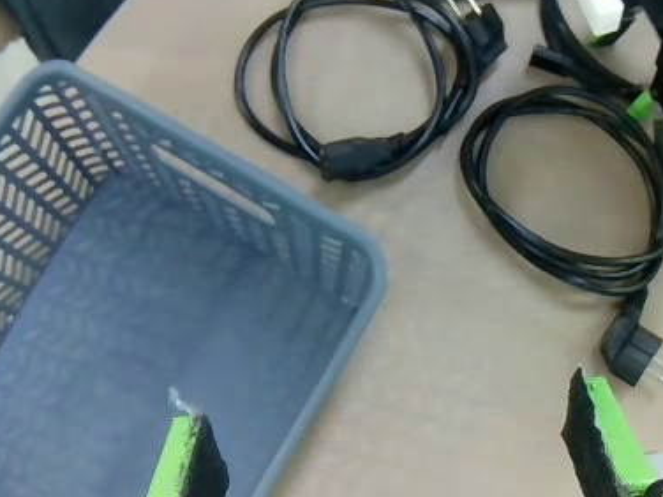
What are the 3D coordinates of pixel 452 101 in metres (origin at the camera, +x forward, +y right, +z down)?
(0.425, 0.081, -0.101)

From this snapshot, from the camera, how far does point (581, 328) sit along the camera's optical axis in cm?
39.4

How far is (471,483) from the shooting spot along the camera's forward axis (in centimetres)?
37.1

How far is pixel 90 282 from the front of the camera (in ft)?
1.344

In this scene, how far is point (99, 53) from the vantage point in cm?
46.2

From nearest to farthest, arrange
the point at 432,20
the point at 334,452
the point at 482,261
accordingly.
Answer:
the point at 334,452
the point at 482,261
the point at 432,20

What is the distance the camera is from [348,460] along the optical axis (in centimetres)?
37.7

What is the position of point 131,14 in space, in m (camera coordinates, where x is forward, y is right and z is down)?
(0.470, -0.162, -0.184)

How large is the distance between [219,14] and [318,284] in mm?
226

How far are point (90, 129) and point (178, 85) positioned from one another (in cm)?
10.6

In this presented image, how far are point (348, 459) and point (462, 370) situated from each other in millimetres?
90

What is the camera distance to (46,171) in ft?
1.196

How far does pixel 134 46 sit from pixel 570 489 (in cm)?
44.2

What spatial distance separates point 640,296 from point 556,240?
0.226 feet

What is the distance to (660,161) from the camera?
0.400 metres

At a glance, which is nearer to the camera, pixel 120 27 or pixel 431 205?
pixel 431 205

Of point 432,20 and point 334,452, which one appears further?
point 432,20

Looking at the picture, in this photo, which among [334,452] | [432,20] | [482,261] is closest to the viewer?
[334,452]

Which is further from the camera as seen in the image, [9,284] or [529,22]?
[529,22]

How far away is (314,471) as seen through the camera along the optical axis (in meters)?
0.376

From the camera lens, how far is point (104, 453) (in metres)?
0.380

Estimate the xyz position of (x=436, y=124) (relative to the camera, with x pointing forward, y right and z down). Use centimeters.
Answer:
(41.5, 6.9, -8.3)

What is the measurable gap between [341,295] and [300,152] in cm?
10.2
